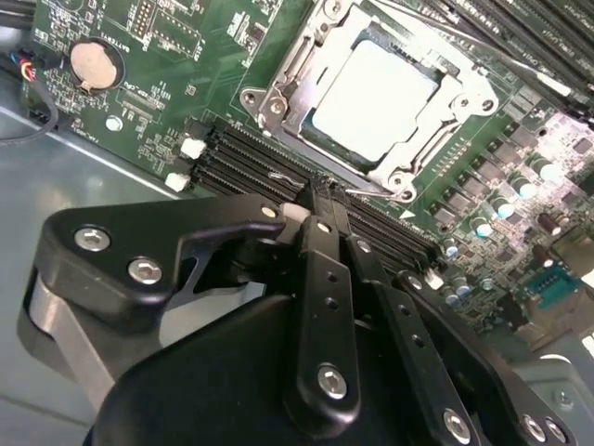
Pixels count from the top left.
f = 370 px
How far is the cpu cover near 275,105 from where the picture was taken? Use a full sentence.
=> The distance between the lens and the cpu cover near 275,105 is 0.17 m.
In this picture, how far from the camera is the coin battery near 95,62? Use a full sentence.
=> From the lens, the coin battery near 95,62 is about 0.16 m away.
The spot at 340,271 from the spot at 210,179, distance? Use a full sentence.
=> In the real scene, the spot at 340,271 and the spot at 210,179 are separated by 0.11 m, point to point.
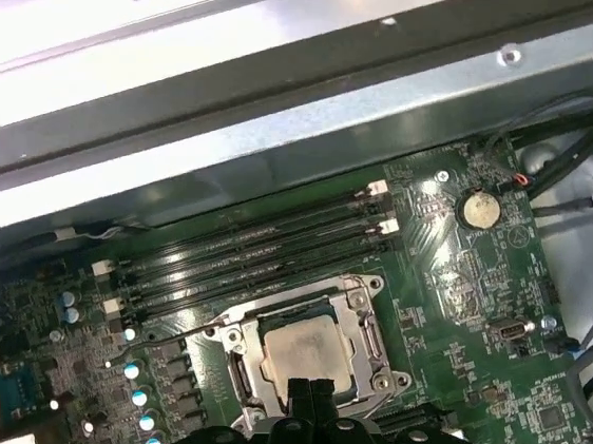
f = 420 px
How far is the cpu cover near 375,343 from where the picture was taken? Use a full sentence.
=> The distance between the lens and the cpu cover near 375,343 is 0.22 m.
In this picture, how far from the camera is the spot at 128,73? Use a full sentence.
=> From the lens, the spot at 128,73 is about 0.26 m away.
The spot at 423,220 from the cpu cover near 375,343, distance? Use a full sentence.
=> In the real scene, the spot at 423,220 and the cpu cover near 375,343 are separated by 0.07 m, point to point.
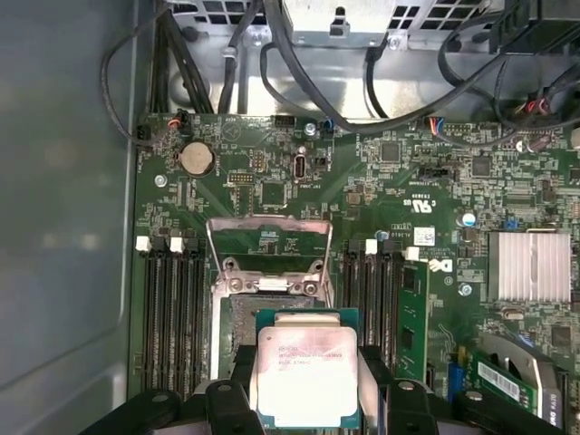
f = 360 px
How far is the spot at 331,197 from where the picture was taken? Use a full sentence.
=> The distance between the lens and the spot at 331,197 is 0.23 m.
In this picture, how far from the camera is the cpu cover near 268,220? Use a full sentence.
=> From the lens, the cpu cover near 268,220 is about 0.22 m away.
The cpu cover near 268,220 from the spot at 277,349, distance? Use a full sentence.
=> In the real scene, the cpu cover near 268,220 and the spot at 277,349 are separated by 0.09 m, point to point.
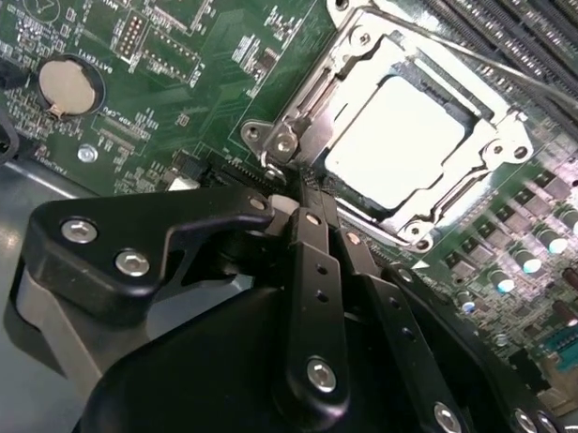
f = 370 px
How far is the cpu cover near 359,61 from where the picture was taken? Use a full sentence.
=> The distance between the lens and the cpu cover near 359,61 is 0.13 m.
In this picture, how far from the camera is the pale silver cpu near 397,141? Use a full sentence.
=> From the lens, the pale silver cpu near 397,141 is about 0.14 m away.
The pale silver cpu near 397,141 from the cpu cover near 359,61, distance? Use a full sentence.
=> In the real scene, the pale silver cpu near 397,141 and the cpu cover near 359,61 are separated by 0.03 m, point to point.
